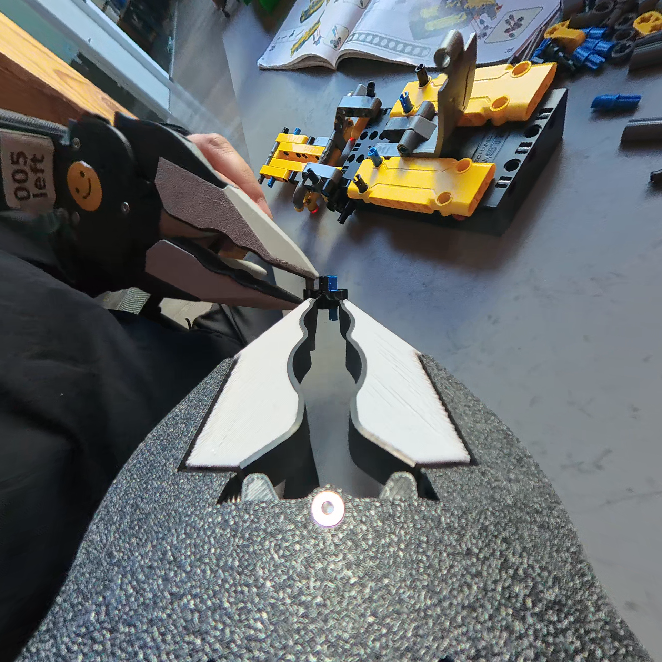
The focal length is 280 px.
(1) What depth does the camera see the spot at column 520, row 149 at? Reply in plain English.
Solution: Depth: 12.0 cm.
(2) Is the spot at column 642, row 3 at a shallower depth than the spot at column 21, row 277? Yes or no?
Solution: yes
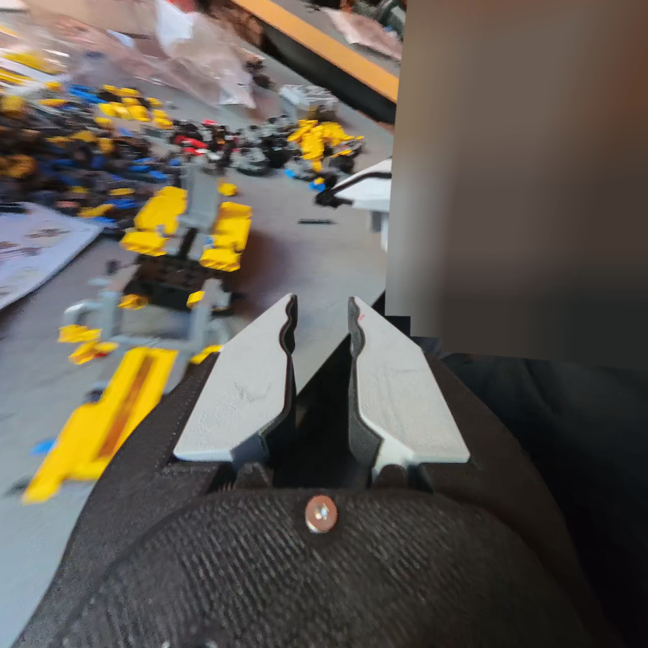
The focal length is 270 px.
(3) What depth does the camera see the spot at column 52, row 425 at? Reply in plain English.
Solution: Depth: 13.8 cm.
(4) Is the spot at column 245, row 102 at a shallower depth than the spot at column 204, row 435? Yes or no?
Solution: no
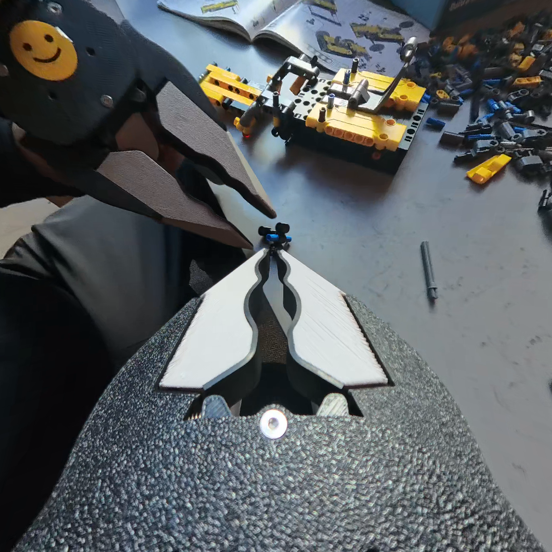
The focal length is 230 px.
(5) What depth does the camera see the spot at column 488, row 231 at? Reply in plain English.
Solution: Depth: 17.1 cm.
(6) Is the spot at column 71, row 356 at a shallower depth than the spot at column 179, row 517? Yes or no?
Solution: no
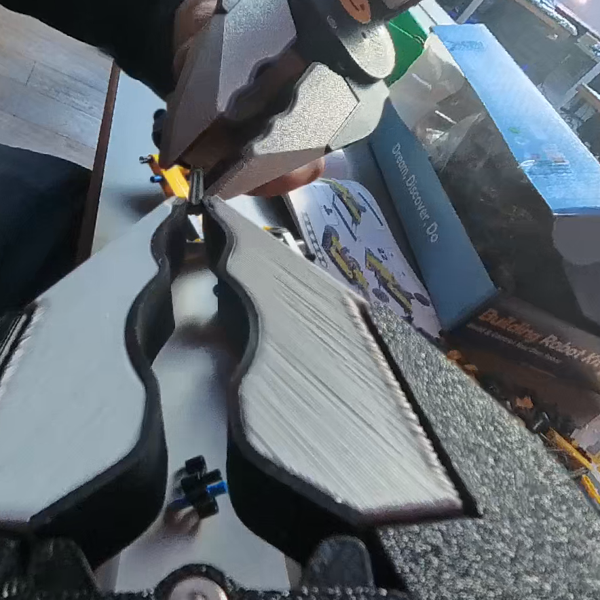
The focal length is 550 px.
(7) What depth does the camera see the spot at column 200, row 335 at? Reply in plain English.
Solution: Depth: 30.4 cm.
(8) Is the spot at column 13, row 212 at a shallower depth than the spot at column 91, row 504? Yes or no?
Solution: no
